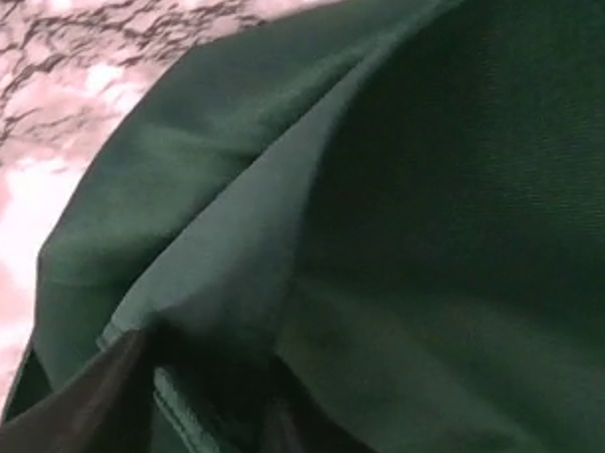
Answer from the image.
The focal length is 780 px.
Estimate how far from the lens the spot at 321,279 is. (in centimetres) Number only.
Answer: 16.9
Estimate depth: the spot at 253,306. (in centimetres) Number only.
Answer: 13.3
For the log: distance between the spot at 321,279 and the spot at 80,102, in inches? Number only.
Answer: 2.9
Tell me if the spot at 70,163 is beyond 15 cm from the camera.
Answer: Yep
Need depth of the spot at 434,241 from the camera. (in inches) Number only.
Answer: 6.2
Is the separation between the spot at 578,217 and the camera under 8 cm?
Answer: Nope
